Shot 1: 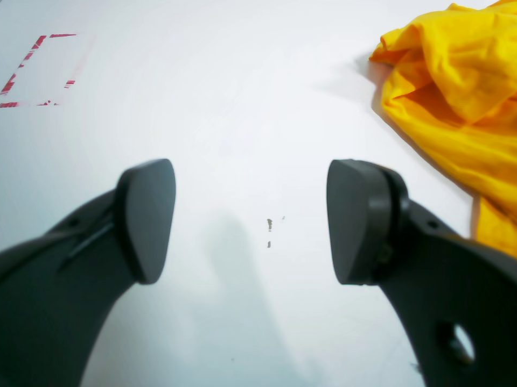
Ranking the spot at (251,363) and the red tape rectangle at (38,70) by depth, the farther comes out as the red tape rectangle at (38,70).
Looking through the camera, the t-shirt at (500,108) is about 23 centimeters away.
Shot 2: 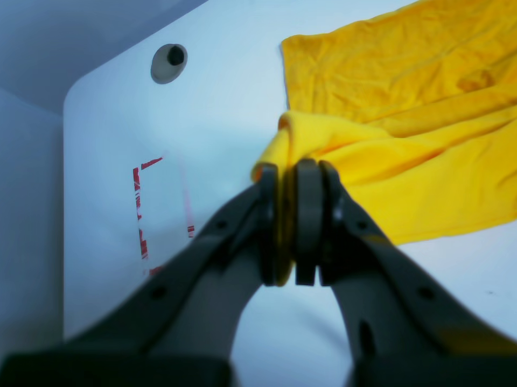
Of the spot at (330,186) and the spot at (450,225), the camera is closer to the spot at (330,186).
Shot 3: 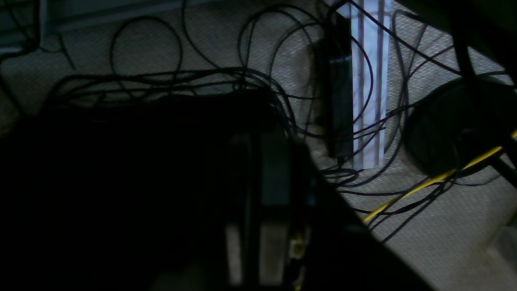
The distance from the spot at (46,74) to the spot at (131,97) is 15 centimeters.
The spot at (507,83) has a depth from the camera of 67 centimeters.
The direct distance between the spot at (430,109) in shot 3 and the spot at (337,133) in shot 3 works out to 19 centimeters.
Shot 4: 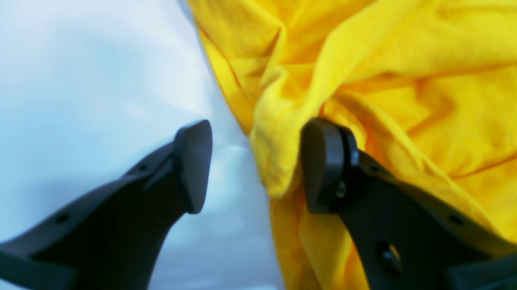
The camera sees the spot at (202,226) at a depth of 13 centimeters.
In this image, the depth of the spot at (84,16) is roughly 12 centimeters.
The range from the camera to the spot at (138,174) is 7 centimeters.
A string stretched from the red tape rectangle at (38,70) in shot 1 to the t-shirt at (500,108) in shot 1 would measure 49 centimeters.
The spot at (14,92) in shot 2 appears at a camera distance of 66 centimeters.
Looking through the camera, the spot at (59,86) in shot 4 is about 14 centimeters away.
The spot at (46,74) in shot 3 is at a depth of 65 centimeters.
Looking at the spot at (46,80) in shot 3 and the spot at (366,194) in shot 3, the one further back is the spot at (366,194) in shot 3.
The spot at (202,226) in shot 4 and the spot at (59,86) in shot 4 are 13 centimeters apart.
